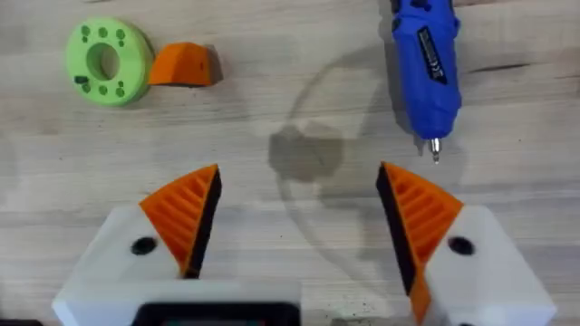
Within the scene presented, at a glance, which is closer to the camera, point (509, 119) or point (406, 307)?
point (509, 119)

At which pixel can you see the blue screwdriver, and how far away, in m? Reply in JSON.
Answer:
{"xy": [424, 62], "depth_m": 0.277}

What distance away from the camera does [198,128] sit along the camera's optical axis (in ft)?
1.179

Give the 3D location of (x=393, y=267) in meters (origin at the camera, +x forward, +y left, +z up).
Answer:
(0.358, -0.108, -0.119)

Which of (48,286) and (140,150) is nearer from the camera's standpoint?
(140,150)

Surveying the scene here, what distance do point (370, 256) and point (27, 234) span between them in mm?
422

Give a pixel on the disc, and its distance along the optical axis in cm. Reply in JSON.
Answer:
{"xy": [110, 62], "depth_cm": 35.8}

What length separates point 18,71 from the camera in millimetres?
377

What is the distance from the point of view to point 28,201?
40.7 centimetres

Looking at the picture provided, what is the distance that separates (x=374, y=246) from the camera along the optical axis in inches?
14.04

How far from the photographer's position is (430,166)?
1.091 ft

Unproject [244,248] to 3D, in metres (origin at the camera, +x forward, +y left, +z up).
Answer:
(0.379, 0.057, -0.104)

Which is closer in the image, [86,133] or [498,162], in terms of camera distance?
[498,162]

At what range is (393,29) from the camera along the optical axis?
29.0cm

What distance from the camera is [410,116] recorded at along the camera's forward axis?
0.298 meters

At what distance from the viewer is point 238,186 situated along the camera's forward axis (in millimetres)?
365

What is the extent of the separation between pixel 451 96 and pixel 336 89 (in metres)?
0.106

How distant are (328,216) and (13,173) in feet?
1.260
